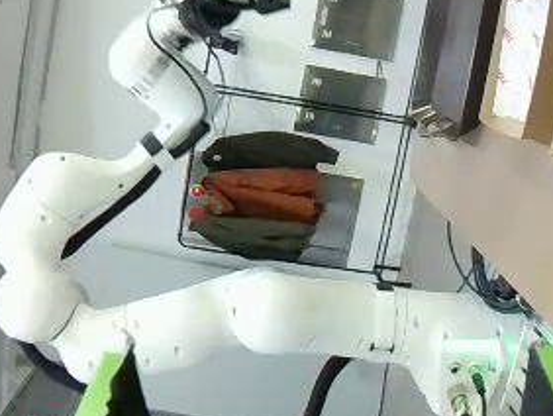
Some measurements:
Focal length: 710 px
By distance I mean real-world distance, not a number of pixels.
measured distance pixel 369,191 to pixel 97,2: 6.8 feet.
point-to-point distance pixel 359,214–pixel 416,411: 4.4 feet.
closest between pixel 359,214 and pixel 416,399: Pixel 416,399.
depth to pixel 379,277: 14.6 feet.
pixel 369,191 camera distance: 14.5 feet.
